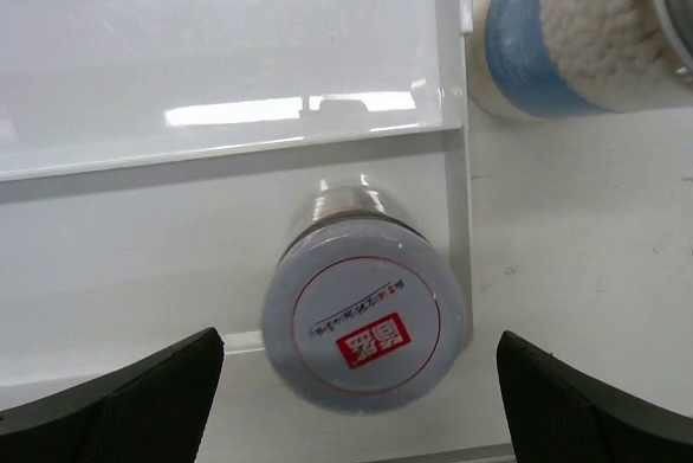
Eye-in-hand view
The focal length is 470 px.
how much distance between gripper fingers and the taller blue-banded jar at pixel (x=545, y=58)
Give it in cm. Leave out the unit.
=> 10.0
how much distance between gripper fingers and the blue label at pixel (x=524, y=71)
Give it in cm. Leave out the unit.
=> 10.2
